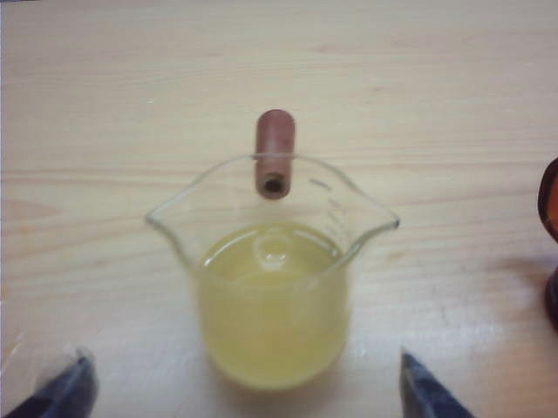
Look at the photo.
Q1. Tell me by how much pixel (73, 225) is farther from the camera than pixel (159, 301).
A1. The distance from the camera to pixel (73, 225) minus the distance to pixel (159, 301) comes out to 3.3 cm.

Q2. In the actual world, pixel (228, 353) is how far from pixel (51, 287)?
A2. Pixel (228, 353) and pixel (51, 287) are 8.4 cm apart.

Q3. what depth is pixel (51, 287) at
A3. The z-distance from the camera to pixel (51, 287) is 16.8 cm.

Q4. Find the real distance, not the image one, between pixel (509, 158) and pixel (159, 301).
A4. The direct distance between pixel (509, 158) and pixel (159, 301) works out to 20.5 cm.

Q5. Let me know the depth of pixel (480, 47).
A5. In camera coordinates, pixel (480, 47) has a depth of 35.1 cm.

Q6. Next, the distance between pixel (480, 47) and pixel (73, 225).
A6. The direct distance between pixel (480, 47) and pixel (73, 225) works out to 35.1 cm.

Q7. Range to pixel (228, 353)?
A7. Measured from the camera, pixel (228, 353) is 14.4 cm away.

